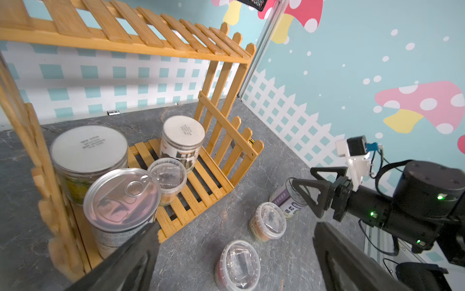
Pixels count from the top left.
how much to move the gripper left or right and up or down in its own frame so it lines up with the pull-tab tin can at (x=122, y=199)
In gripper coordinates, pointing the fingers straight at the pull-tab tin can at (x=122, y=199) calls for a shift of 13.1 centimeters left and 5.4 centimeters down.
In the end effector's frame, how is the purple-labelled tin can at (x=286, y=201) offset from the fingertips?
Using the gripper's own axes, the move from the fingertips to the purple-labelled tin can at (x=286, y=201) is 12.8 centimeters right, 21.8 centimeters down and 23.3 centimeters forward.
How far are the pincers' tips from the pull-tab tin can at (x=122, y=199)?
The fingertips are 16.2 centimeters from the pull-tab tin can at (x=122, y=199).
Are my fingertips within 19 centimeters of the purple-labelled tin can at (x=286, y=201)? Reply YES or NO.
NO.
